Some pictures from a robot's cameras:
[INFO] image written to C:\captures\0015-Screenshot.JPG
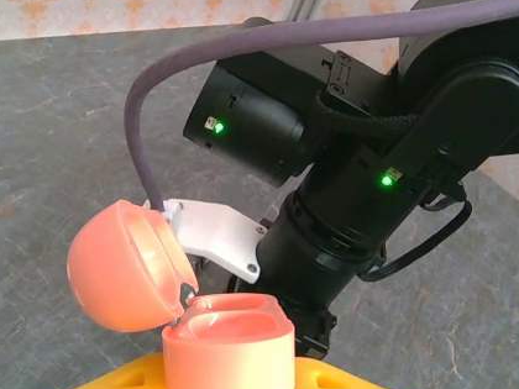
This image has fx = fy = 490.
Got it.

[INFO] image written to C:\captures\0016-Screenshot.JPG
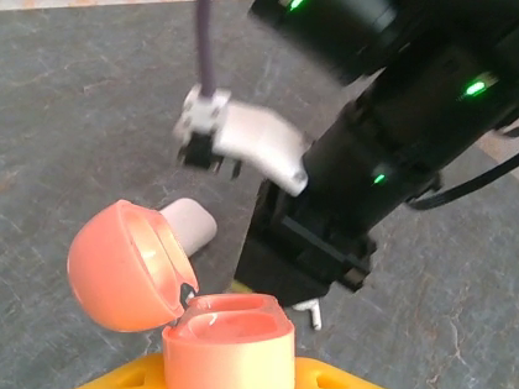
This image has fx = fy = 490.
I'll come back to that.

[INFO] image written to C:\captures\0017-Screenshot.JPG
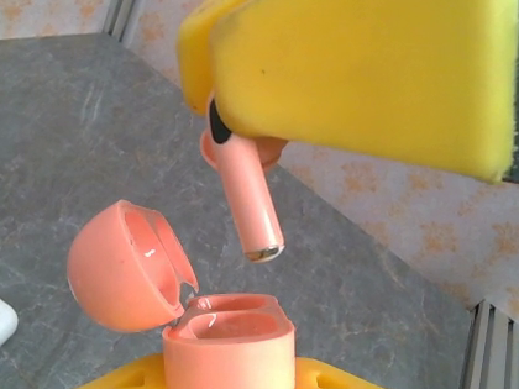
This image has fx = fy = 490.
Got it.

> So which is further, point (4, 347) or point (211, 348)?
point (4, 347)
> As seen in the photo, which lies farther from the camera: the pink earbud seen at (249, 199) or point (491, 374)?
point (491, 374)
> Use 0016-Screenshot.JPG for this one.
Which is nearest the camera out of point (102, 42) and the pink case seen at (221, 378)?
pink case seen at (221, 378)
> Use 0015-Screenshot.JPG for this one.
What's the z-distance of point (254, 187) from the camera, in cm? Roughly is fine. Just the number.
51
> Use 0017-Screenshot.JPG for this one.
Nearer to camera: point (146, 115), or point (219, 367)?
point (219, 367)
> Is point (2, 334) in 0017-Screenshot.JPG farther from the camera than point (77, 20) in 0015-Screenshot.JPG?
No.
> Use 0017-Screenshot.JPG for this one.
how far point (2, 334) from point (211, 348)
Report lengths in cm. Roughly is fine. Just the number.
31
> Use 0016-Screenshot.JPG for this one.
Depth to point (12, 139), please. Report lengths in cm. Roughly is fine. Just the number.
40
